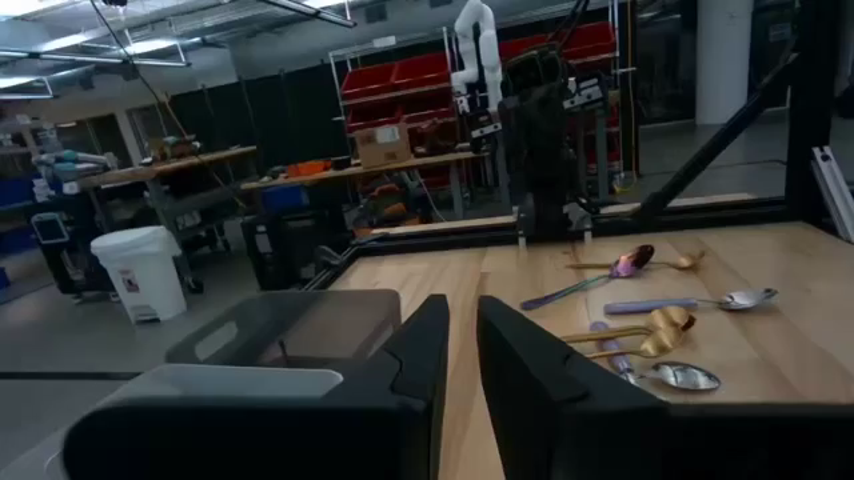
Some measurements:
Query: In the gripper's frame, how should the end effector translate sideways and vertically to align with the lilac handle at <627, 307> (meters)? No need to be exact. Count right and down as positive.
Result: 0.21, 0.18
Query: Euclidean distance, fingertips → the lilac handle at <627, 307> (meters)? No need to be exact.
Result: 0.44
